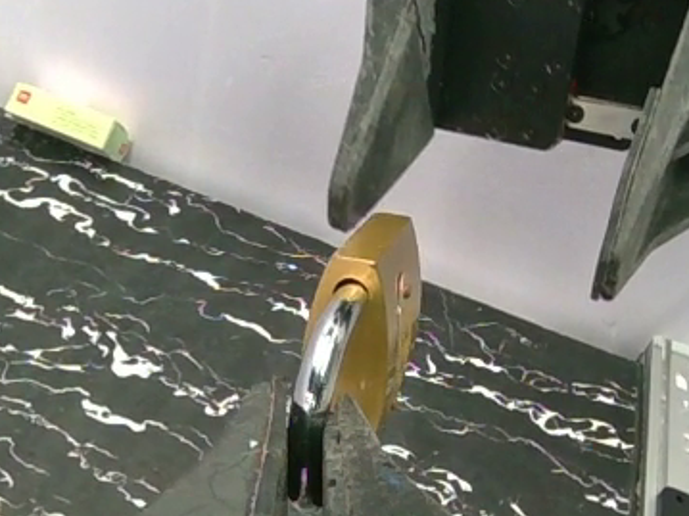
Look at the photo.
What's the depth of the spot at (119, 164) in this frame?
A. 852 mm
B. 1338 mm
A. 852 mm
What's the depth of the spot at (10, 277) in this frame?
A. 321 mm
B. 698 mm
B. 698 mm
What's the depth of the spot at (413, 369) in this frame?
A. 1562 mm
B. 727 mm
B. 727 mm
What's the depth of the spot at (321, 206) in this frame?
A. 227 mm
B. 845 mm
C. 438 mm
B. 845 mm
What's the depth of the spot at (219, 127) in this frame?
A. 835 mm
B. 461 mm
A. 835 mm
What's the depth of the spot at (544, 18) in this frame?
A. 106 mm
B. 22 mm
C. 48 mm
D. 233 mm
D. 233 mm
